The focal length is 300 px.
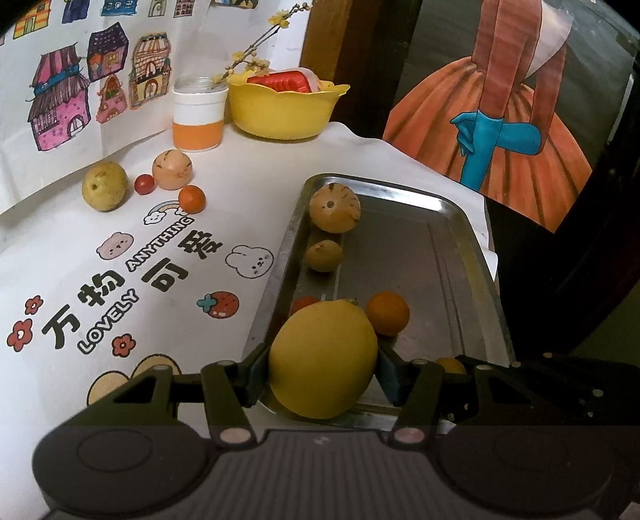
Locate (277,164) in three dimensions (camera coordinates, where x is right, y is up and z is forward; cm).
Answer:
(-6.1, 15.7, 38.9)

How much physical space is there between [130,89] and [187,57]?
0.12 m

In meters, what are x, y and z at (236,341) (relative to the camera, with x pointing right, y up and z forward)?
(-0.058, -0.043, 0.193)

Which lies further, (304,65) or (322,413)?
(304,65)

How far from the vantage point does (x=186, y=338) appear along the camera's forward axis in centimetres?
18.5

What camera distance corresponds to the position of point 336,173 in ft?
1.21

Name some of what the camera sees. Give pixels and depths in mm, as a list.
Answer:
- shallow rectangular steel tray (475, 256): 286 mm
- yellow-green fruit (104, 187): 226 mm
- pale peach fruit (172, 169): 278 mm
- small orange-red fruit (192, 198): 264 mm
- white-and-orange jar (198, 119): 344 mm
- white printed cloth (119, 256): 219 mm

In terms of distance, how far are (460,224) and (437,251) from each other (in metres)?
0.06

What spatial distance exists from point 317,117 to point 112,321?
403mm

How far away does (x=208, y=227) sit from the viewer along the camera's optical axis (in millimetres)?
270

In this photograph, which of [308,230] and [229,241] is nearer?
[229,241]

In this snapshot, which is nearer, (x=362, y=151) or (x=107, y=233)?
(x=107, y=233)

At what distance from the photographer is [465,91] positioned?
22.46 inches

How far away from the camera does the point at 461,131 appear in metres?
0.64

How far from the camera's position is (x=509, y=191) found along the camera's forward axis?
2.245 ft

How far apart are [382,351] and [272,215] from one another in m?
0.21

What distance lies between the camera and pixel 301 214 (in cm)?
29.1

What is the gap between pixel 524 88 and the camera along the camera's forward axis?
1.615 feet
